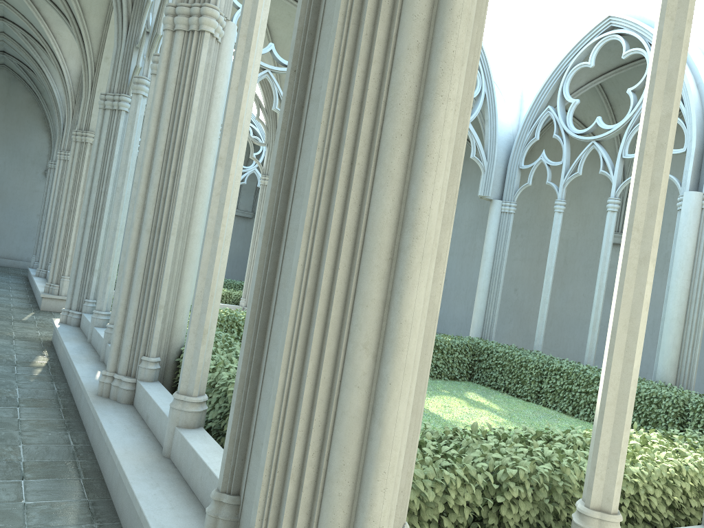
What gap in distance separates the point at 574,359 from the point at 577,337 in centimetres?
61

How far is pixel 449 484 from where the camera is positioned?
3266 millimetres

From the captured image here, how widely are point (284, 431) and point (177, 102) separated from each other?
13.8ft

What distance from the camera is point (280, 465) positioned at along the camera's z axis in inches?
90.2

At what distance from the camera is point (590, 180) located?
56.4 feet

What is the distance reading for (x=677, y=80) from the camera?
326cm

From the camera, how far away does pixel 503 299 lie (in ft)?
63.7

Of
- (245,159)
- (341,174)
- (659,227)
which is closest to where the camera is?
(341,174)

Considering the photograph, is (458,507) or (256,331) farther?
(458,507)

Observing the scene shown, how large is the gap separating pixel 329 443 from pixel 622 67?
13.7m

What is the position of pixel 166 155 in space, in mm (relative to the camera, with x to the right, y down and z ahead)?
(-1721, -1008, 5642)

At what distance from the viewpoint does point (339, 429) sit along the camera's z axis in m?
2.25

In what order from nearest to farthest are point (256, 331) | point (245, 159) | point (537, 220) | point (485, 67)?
point (256, 331) < point (485, 67) < point (537, 220) < point (245, 159)

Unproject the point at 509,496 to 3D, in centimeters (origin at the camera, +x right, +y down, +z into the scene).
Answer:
(87, 129, 339)

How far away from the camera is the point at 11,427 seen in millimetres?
5428

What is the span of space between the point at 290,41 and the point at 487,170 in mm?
5724

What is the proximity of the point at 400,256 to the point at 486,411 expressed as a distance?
7.84 metres

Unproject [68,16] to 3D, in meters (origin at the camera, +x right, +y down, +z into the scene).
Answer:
(-6.29, -5.48, 13.52)

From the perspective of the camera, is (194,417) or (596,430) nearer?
(596,430)

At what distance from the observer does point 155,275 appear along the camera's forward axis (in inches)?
219

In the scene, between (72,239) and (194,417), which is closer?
(194,417)

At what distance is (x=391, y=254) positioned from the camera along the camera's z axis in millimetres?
2266

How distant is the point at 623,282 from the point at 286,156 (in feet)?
6.34
